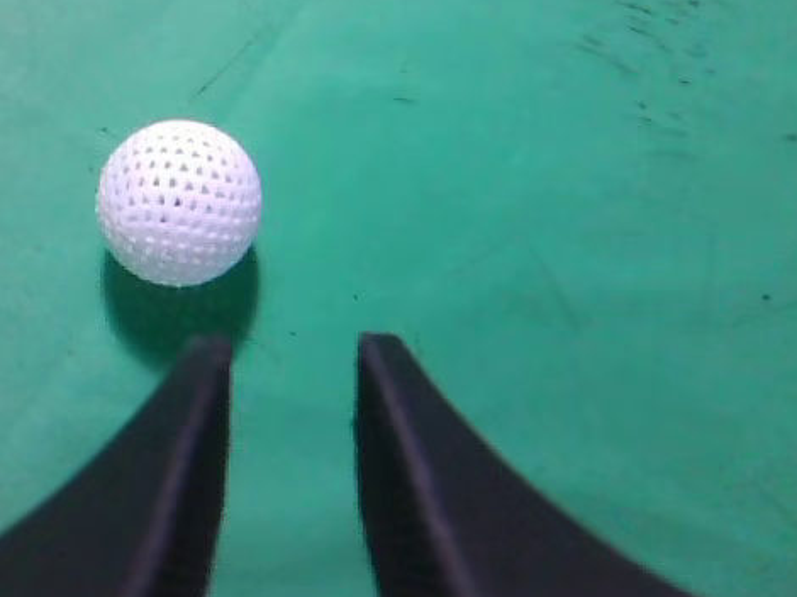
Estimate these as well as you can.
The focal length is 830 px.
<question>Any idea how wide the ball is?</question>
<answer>Roughly 0.038 m</answer>
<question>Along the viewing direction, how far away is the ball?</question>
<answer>Roughly 0.185 m</answer>
